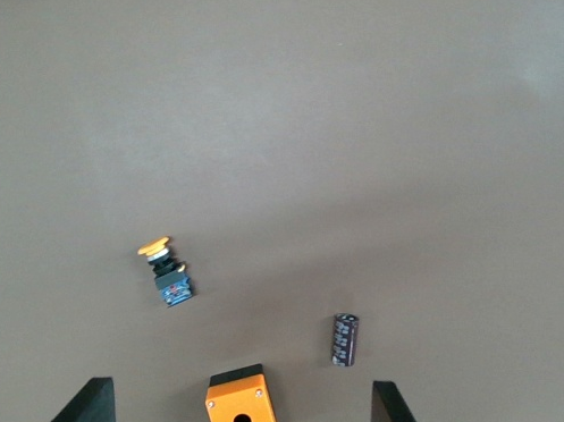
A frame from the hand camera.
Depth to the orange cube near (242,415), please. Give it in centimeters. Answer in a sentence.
It's roughly 52.3 centimeters from the lens.
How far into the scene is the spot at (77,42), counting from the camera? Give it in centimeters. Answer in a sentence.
The spot at (77,42) sits about 51.6 centimeters away.
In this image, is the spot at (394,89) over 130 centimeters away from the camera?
no
